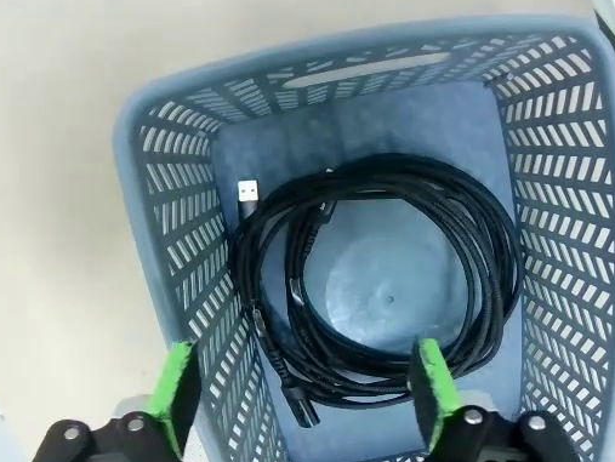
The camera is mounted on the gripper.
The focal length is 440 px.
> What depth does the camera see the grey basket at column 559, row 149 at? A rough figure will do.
215 mm
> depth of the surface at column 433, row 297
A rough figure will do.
303 mm
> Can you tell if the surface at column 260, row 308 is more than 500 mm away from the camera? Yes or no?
No
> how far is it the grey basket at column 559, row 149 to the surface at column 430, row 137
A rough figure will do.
90 mm
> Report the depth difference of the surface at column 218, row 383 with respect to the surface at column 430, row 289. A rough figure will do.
-90 mm
